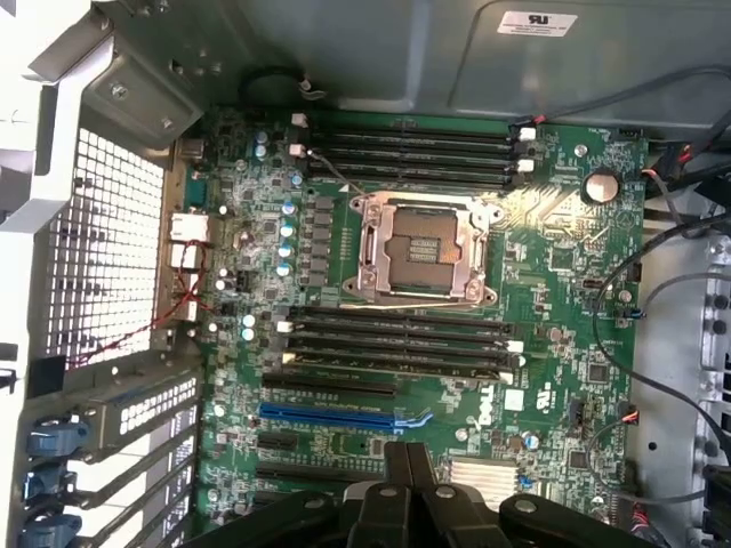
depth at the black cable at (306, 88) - 28.1 centimeters
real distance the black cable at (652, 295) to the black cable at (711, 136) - 12.4 centimeters
